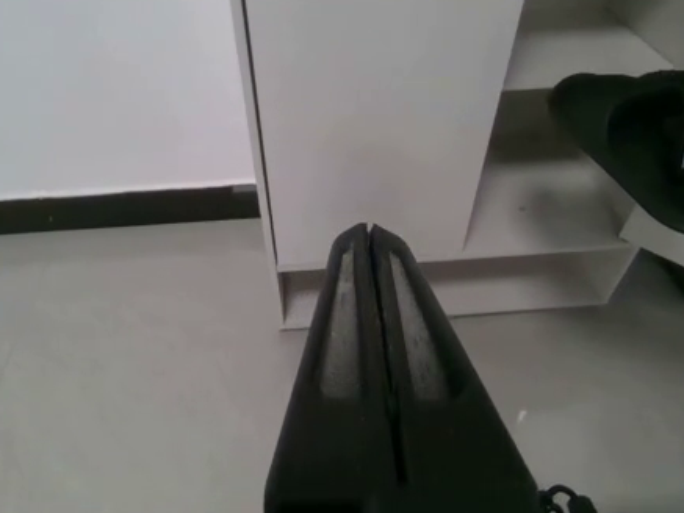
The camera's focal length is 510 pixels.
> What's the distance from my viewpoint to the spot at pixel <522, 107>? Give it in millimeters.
Depth: 692 millimeters.
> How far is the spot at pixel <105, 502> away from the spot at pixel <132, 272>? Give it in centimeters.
Somewhere around 29.5 centimeters.
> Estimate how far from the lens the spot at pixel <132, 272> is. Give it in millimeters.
The depth is 682 millimeters.
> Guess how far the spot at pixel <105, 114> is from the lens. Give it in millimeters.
627 millimeters or so.
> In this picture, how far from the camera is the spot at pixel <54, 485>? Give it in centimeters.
Maybe 51.0 centimeters.
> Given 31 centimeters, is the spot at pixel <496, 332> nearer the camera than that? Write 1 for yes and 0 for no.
0
